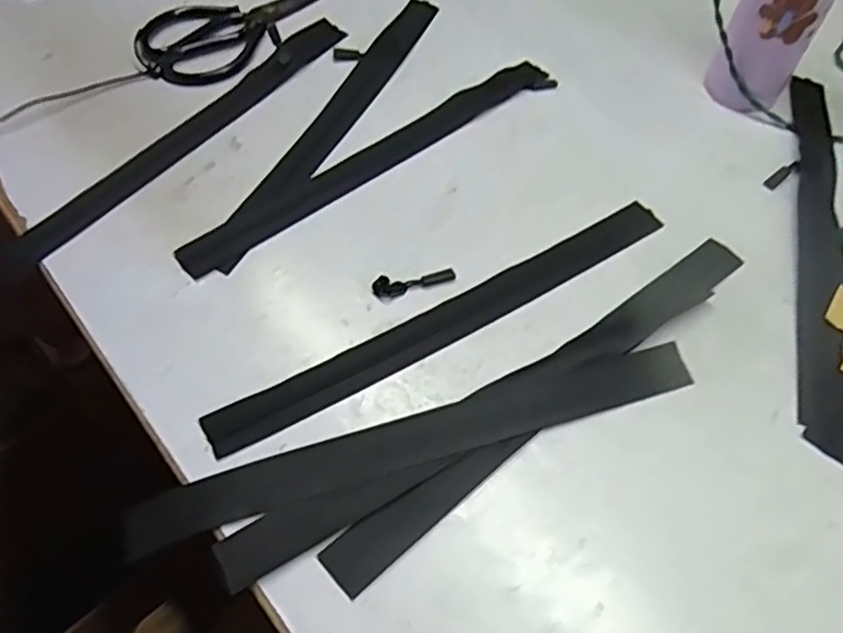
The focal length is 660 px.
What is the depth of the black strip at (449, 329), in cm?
45.1
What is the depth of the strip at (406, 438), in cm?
40.0
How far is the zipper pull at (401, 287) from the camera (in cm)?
46.0
